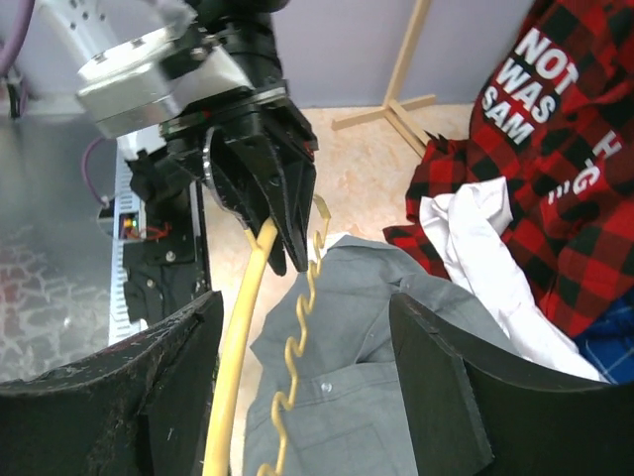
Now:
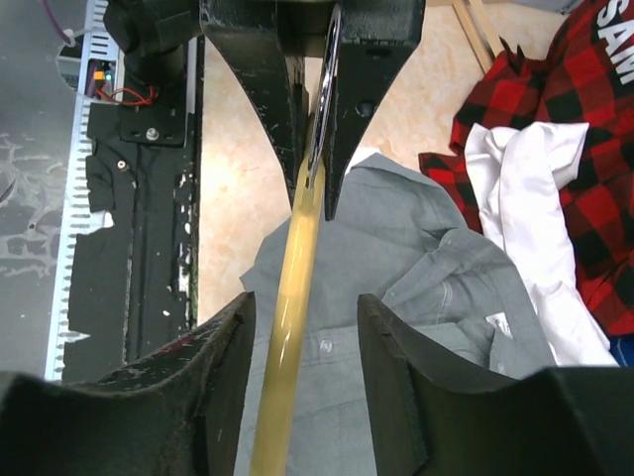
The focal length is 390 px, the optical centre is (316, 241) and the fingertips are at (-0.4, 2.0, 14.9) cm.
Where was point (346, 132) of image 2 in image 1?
[274, 199]
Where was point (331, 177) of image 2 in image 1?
[283, 234]
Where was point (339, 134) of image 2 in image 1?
[272, 201]
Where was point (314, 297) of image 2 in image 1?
[310, 349]
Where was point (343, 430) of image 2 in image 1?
[351, 452]
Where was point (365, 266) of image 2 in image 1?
[346, 318]
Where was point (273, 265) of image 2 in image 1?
[274, 331]
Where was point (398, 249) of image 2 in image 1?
[372, 301]
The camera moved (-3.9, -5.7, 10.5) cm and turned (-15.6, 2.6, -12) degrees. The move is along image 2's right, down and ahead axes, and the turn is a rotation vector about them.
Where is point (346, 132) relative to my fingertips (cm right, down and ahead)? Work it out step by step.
Match in image 1: (274, 199)
Lens distortion: small
Corrected for the turn = (274, 199) rotated by (15.6, -2.6, 12) degrees = (274, 75)
Disparity in x = 274 - 346 = -72 px
Pixels from centre = 274 - 316 = -42 px
Depth = (focal length · move right - pixels from centre · move ahead) / disparity = (390 · (-3.9) - (-42) · 10.5) / (-72) = (-1521 - (-441)) / (-72) = -1080 / (-72) = 15.0 cm
Right of the camera = (x - centre x) · depth / focal length = (346 - 316) · 15.0 / 390 = 1.2 cm
Down from the camera = (y - centre y) · depth / focal length = (132 - 241) · 15.0 / 390 = -4.2 cm
Offset = (right, down, depth) - fingertips = (1.2, -4.2, 15.0) - (-0.4, 2.0, 14.9) = (1.6, -6.2, 0.1) cm
If I closed now, would that point be between the fingertips? no
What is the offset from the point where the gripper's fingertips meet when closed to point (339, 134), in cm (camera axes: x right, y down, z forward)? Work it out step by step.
Match in image 1: (272, 201)
Lens distortion: small
Corrected for the turn = (272, 201) rotated by (15.6, -2.6, 12) degrees = (272, 77)
Disparity in x = 272 - 339 = -67 px
Pixels from centre = 272 - 316 = -44 px
Depth = (focal length · move right - pixels from centre · move ahead) / disparity = (390 · (-3.9) - (-44) · 10.5) / (-67) = (-1521 - (-462)) / (-67) = -1059 / (-67) = 15.8 cm
Right of the camera = (x - centre x) · depth / focal length = (339 - 316) · 15.8 / 390 = 0.9 cm
Down from the camera = (y - centre y) · depth / focal length = (134 - 241) · 15.8 / 390 = -4.3 cm
Offset = (right, down, depth) - fingertips = (0.9, -4.3, 15.8) - (-0.4, 2.0, 14.9) = (1.3, -6.3, 0.9) cm
If I closed now, would that point be between the fingertips? no
